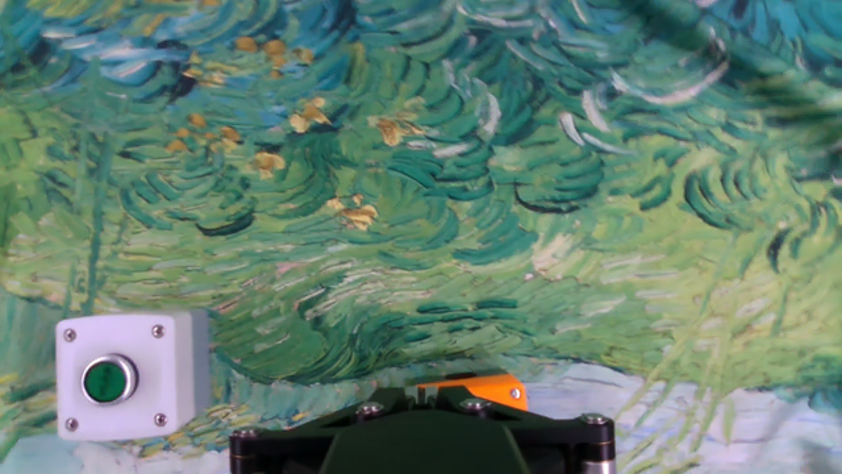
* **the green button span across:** 0.9 inches.
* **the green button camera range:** 13.7 inches.
